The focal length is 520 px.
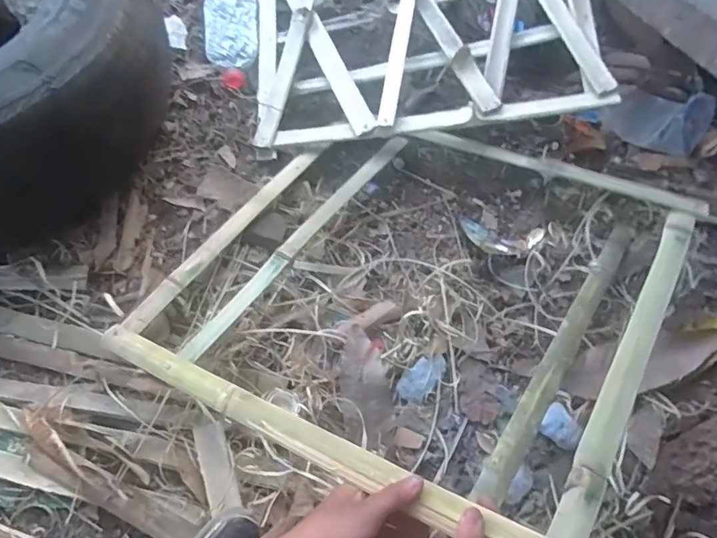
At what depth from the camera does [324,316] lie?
0.634 meters

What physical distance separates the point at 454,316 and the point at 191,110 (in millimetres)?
510

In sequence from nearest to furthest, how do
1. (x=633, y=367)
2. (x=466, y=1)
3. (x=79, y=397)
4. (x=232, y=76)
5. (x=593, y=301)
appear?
(x=633, y=367) → (x=79, y=397) → (x=593, y=301) → (x=232, y=76) → (x=466, y=1)

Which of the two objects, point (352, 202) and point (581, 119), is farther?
point (581, 119)

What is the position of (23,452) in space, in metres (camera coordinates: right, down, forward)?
(-0.362, 0.198, 0.532)

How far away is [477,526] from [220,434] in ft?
0.922

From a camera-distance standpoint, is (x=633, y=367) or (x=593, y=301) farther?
(x=593, y=301)

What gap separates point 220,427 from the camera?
54.4 centimetres

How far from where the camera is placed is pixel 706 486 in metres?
0.478

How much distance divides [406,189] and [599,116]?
0.368m

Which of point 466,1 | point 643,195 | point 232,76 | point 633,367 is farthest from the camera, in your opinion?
point 466,1

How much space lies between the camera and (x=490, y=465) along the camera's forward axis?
459 mm

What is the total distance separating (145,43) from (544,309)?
2.007ft

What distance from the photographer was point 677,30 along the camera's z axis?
2.373 ft

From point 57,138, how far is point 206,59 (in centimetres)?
36.0

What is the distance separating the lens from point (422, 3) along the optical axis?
83.8cm

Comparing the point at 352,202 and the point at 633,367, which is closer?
the point at 633,367

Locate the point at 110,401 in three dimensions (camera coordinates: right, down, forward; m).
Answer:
(-0.286, 0.153, 0.576)

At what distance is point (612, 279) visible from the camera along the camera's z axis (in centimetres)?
68.7

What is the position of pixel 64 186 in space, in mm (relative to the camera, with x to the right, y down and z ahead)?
(-352, -99, 608)

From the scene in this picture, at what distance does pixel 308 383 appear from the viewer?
0.586 m

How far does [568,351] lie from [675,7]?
49.5 cm

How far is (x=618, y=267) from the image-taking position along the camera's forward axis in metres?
0.702
